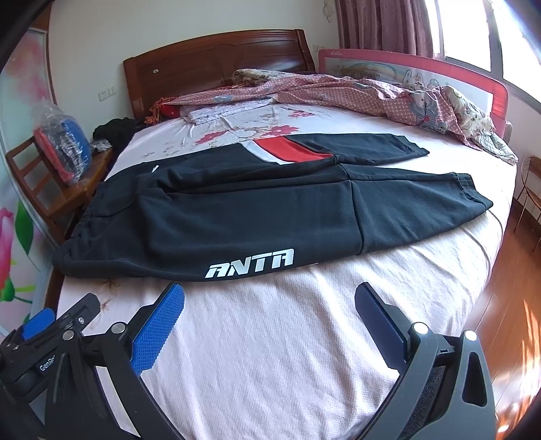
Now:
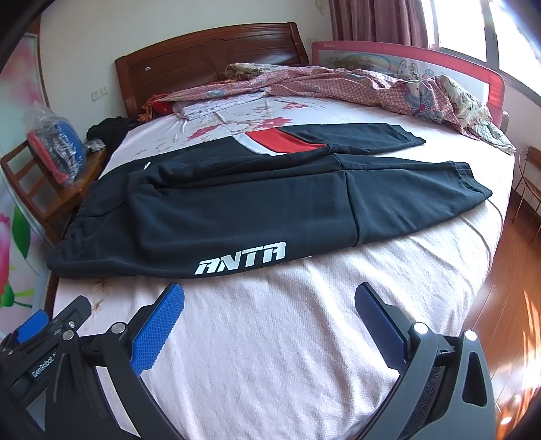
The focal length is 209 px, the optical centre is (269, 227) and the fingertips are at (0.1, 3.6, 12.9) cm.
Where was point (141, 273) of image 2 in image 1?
[150, 275]
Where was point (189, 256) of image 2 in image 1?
[199, 259]
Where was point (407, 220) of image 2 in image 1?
[409, 230]
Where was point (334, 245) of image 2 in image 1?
[340, 253]
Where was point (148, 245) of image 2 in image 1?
[158, 247]
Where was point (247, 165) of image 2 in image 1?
[256, 173]
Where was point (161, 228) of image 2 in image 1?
[171, 232]
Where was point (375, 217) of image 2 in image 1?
[379, 227]
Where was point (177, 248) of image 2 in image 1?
[187, 252]
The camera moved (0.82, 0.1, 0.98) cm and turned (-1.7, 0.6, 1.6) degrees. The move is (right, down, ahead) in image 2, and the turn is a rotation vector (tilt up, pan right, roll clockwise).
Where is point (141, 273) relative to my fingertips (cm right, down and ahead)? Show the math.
Same point in image 1: (150, 275)
Lens distortion: too large to triangulate
Depth ≈ 21.1 cm
Right of the camera ≈ -15.4 cm
Down from the camera ≈ 5.6 cm
From the fingertips = (right, down, depth) - fingertips = (-15.4, 5.6, 21.1) - (0.1, 3.6, 12.9) = (-15.5, 2.0, 8.2) cm
Between the fingers? no
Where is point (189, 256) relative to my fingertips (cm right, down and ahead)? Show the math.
Same point in image 1: (199, 259)
Lens distortion: small
With the camera's turn undone = (199, 259) rotated by (1.7, -0.6, -1.6) degrees = (198, 255)
Shift in x = 198 - 189 = 9 px, too small to triangulate
Depth ≈ 23.3 cm
Right of the camera ≈ -9.6 cm
Down from the camera ≈ 3.4 cm
From the fingertips = (right, down, depth) - fingertips = (-9.6, 3.4, 23.3) - (0.1, 3.6, 12.9) = (-9.7, -0.2, 10.4) cm
Between the fingers? no
